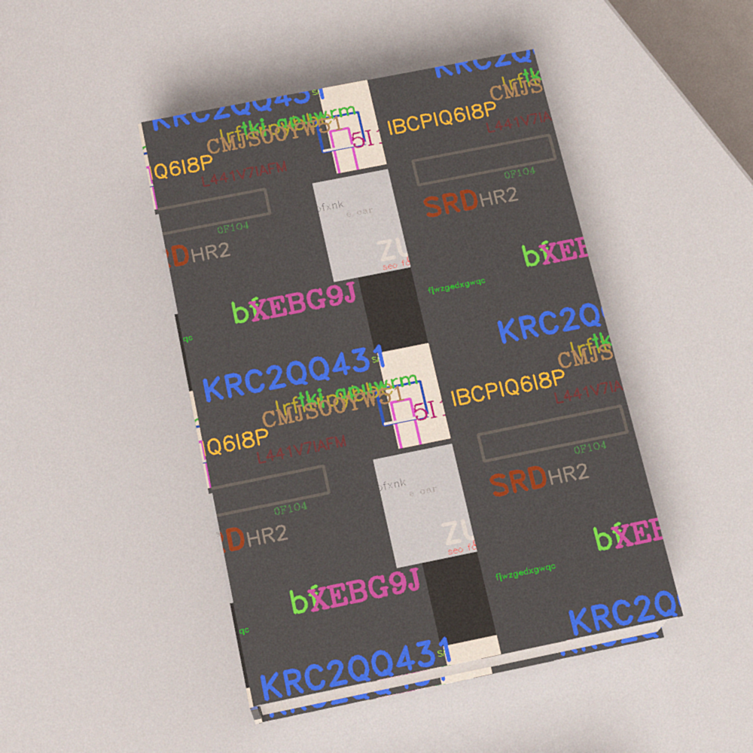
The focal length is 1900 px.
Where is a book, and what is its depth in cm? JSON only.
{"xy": [403, 386], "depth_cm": 52.9}
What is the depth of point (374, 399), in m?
0.53
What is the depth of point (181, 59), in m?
0.60
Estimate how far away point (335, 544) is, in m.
0.52
